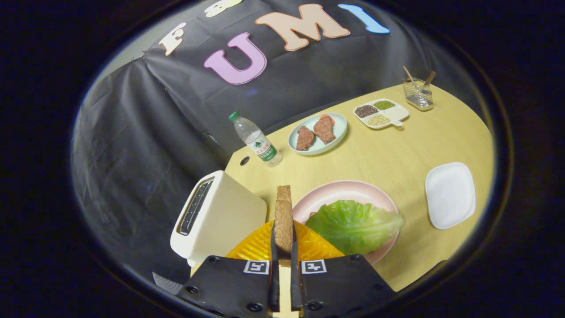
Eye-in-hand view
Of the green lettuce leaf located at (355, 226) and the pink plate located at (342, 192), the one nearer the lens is the green lettuce leaf.
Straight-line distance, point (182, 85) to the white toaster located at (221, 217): 92 cm.
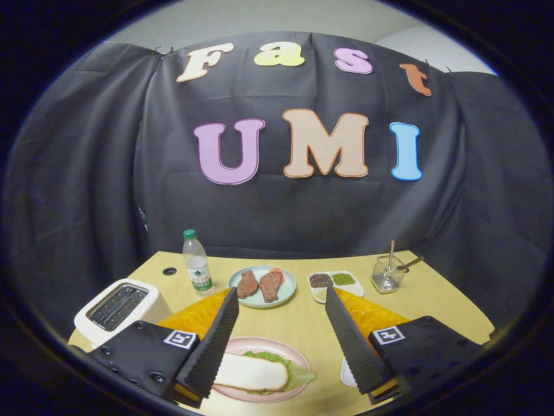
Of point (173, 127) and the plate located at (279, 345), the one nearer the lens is the plate located at (279, 345).
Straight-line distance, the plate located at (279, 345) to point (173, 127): 102 cm.
